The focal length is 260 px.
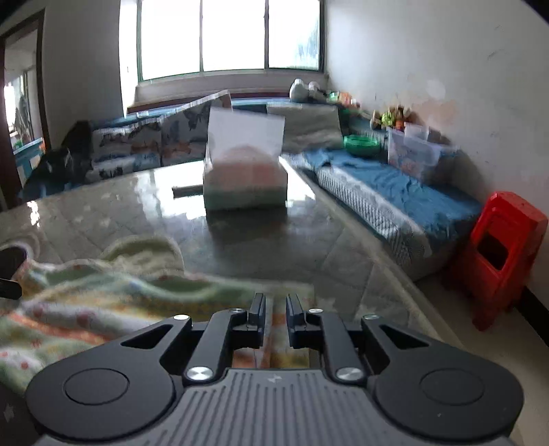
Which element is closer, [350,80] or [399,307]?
[399,307]

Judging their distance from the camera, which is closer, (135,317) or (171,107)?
(135,317)

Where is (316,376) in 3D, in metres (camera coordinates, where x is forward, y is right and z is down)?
(0.055, 0.010, 0.034)

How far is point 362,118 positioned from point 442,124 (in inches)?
29.95

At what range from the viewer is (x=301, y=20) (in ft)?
6.958

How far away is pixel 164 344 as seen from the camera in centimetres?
6.7

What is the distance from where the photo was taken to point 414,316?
7.76 inches

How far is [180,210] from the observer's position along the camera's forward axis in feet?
1.190

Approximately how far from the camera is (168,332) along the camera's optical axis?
7.5 cm

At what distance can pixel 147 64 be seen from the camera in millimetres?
1979

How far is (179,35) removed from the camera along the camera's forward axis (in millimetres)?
1914

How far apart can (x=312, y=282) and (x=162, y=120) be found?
5.940 feet

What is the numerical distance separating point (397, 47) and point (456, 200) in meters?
1.292

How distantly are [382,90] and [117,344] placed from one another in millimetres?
2294

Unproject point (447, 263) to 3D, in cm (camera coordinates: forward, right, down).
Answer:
(100.3, 81.8, 12.2)

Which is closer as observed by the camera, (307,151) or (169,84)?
(307,151)

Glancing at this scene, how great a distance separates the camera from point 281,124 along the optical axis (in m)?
0.367

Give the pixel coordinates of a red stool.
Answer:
(504,254)

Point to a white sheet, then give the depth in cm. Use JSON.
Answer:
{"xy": [245, 172], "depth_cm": 33.8}
